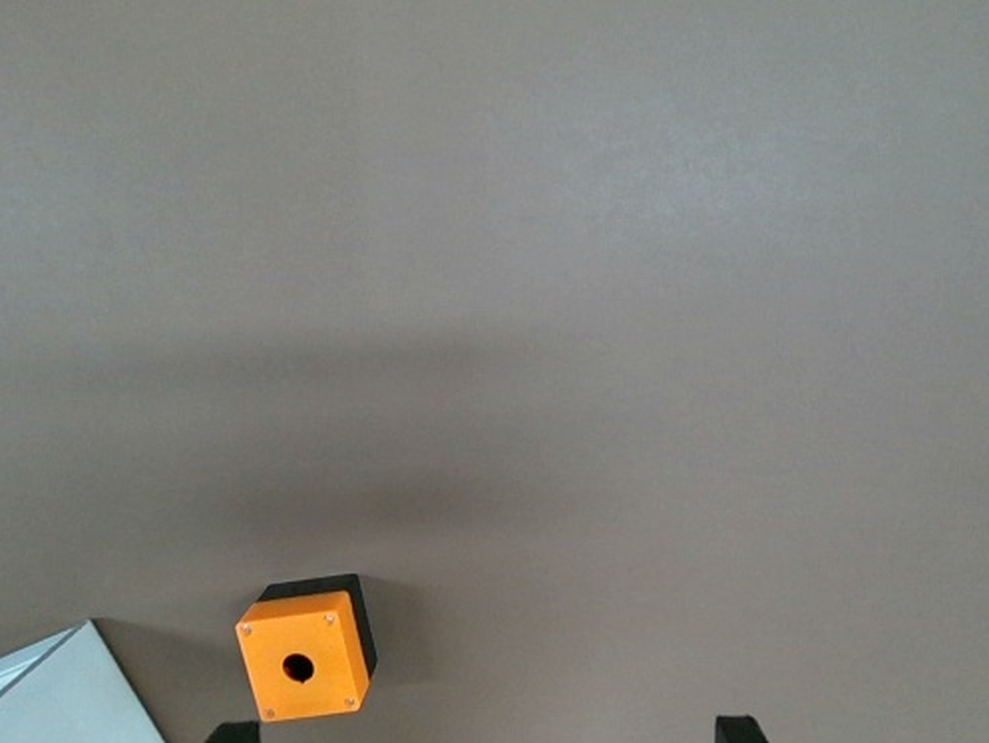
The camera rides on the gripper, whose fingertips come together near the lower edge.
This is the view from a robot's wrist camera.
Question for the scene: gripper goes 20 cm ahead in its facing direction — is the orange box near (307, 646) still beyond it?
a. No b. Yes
b.
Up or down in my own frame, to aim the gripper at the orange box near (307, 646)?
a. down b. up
a.
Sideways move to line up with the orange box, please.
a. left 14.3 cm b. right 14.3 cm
a.
